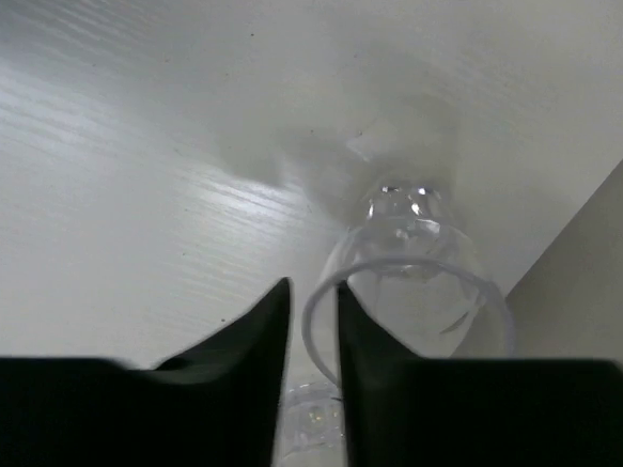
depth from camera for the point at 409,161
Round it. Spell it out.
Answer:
Seventeen centimetres.
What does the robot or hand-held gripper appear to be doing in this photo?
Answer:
It seems to be reaching for or handling clear drinkware on a pale surface.
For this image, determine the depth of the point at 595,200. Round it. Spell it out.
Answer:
Nineteen centimetres.
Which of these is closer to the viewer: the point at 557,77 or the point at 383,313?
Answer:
The point at 557,77.
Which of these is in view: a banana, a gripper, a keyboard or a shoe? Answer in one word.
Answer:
Gripper
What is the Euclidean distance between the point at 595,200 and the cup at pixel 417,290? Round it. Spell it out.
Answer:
Ten centimetres.
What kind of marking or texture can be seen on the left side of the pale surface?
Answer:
Faint parallel lines
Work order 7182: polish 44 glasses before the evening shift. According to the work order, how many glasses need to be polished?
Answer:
The work order calls for 44 glasses to be polished.
